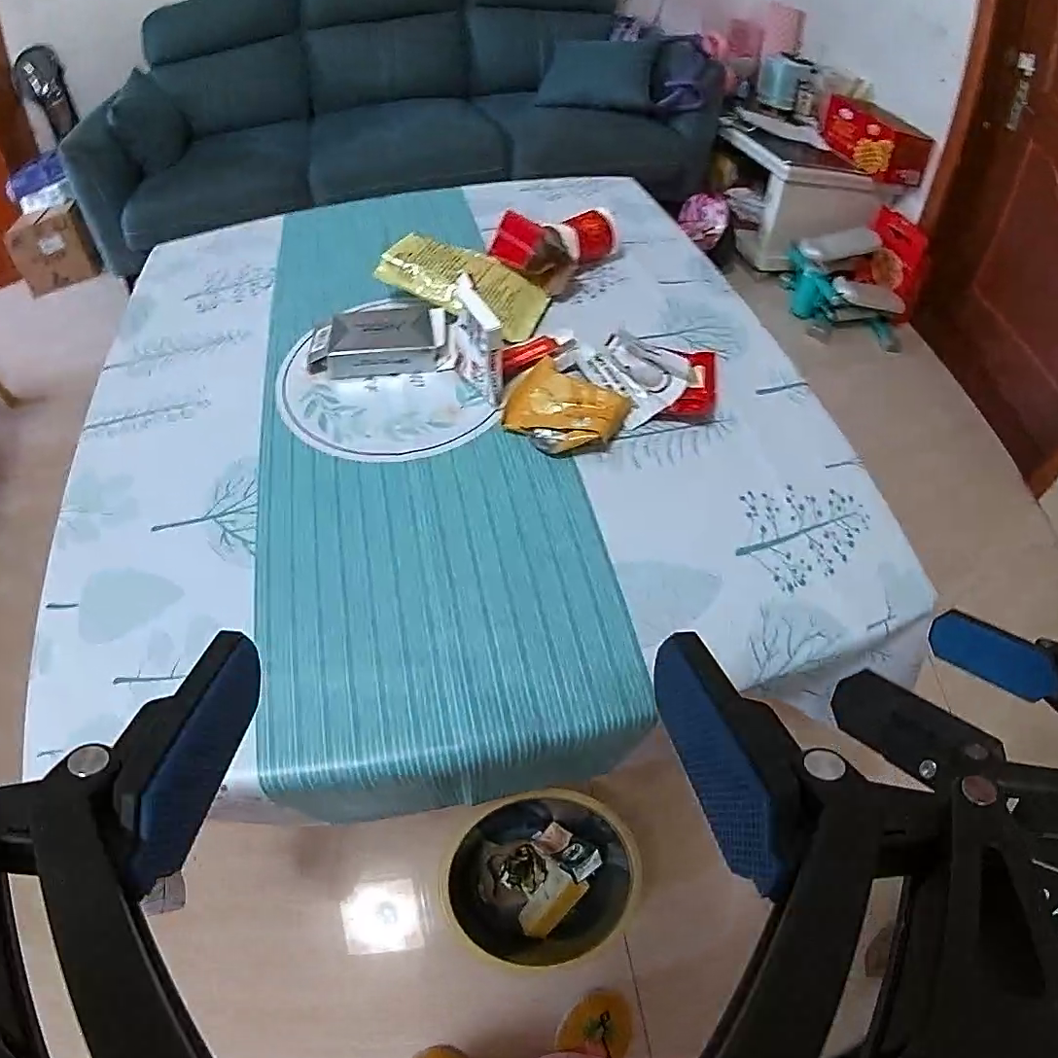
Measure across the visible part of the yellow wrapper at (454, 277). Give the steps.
True size ≈ 15.2 cm
Edge pixels: (390, 247), (540, 319)
Size in pixels = √((540 − 390)² + (319 − 247)²) = 166 px
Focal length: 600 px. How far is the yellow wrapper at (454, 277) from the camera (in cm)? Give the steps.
Distance from the camera = focal length × true size ÷ size in pixels = 600 × 15.2 ÷ 166 = 54.9 cm
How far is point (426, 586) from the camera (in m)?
0.368
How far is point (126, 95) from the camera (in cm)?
141.6
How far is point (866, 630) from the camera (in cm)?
32.3
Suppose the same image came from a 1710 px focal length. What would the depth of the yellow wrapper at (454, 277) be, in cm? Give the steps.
Distance from the camera = focal length × true size ÷ size in pixels = 1710 × 15.2 ÷ 166 = 156.6 cm
